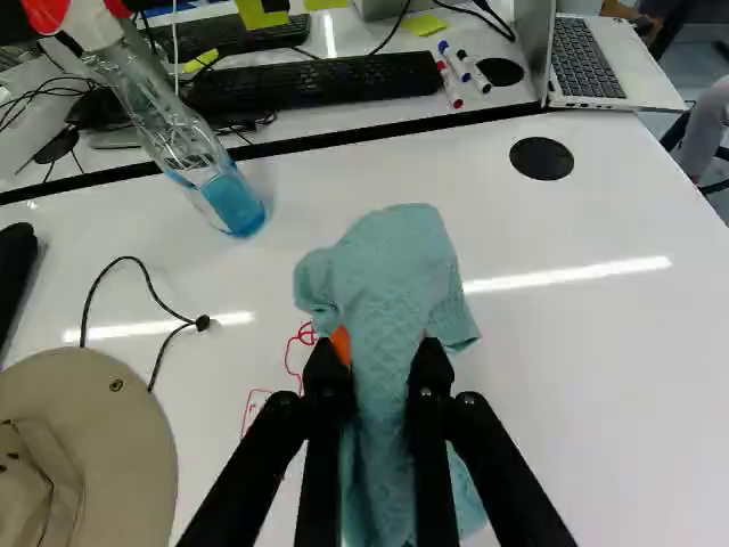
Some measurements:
Input: distance point (655, 513) and point (534, 108)
[A] 21.4 inches [B] 30.1 inches [C] 15.2 inches [D] 42.3 inches
Output: [A]
Input: Given 40 inches, is point (534, 108) nearer the camera than that?
[A] No [B] Yes
Output: [B]
Input: how far is point (210, 49) from point (170, 303) in real life
[A] 14.3 inches [B] 22.0 inches
Output: [B]
Input: What's the as-the-crow-flies distance from point (195, 323) to point (669, 388)?
[A] 30.1 inches [B] 19.9 inches
Output: [B]
Input: Would point (90, 345) be more than 20 inches from the camera in this shot?
[A] Yes [B] No
Output: [B]
Input: Of point (210, 49) and point (655, 513), which is a longer way from the camera?
[A] point (210, 49) [B] point (655, 513)
Output: [A]
